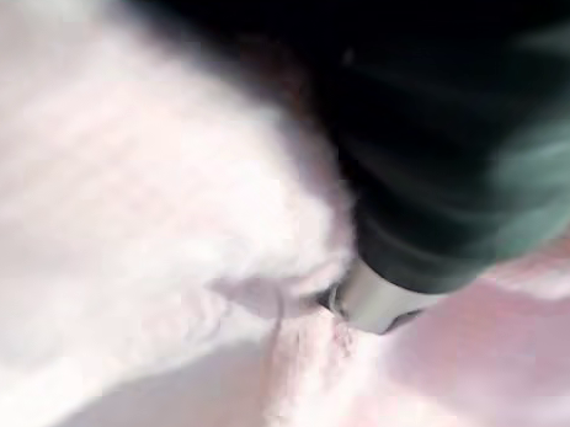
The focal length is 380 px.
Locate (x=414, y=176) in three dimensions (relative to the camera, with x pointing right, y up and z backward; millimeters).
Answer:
(23, 7, -72)

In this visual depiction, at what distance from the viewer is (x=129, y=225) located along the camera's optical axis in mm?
90

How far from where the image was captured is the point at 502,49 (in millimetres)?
51

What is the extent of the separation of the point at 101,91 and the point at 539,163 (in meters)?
0.071

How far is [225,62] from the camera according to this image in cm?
7.4

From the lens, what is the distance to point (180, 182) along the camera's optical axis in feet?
0.273

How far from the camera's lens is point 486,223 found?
2.88 inches

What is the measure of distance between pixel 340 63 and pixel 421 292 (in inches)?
1.85

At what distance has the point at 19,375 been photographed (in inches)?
4.26

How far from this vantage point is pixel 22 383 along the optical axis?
0.363ft

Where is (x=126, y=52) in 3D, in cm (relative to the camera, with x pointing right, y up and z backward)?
(-2.6, 2.6, -6.4)

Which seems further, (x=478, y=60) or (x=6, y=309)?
(x=6, y=309)

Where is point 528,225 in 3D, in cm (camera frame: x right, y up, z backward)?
(4.6, -0.3, -7.6)

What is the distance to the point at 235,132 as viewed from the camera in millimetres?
78

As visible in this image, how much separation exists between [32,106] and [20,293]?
51mm

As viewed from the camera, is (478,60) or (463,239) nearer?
(478,60)

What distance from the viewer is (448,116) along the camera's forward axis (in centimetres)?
6.0

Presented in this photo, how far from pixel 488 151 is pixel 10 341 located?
118mm

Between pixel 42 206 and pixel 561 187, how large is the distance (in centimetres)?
9.4
